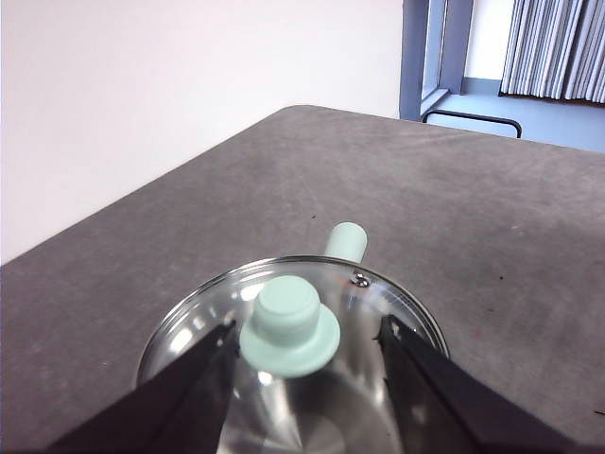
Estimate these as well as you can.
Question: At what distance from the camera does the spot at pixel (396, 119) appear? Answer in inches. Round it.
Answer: Roughly 34 in

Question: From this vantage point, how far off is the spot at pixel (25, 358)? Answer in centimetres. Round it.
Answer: Roughly 42 cm

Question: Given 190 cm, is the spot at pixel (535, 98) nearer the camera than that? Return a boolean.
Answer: False

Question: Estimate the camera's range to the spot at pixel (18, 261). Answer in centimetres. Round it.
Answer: Roughly 55 cm

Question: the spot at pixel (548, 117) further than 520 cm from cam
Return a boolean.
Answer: False

